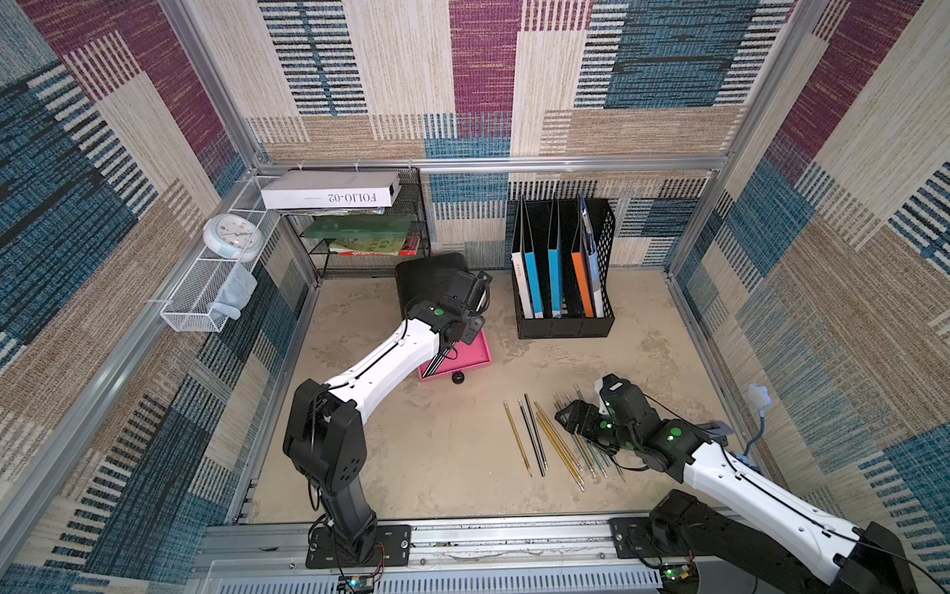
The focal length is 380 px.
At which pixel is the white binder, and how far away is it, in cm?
(520, 271), 88.2 cm
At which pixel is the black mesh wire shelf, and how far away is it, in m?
(336, 242), 1.016 m
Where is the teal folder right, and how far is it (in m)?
(555, 252), 0.842 m
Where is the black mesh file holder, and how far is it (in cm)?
(601, 211), 105.2 cm
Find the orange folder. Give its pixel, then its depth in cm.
(577, 257), 86.7 cm
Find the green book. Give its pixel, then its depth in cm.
(390, 225), 104.5 cm
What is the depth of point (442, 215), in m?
1.108
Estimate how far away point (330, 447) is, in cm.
45.6
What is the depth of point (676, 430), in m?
0.590
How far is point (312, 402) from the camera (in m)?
0.465
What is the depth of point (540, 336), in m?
1.058
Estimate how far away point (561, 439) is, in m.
0.881
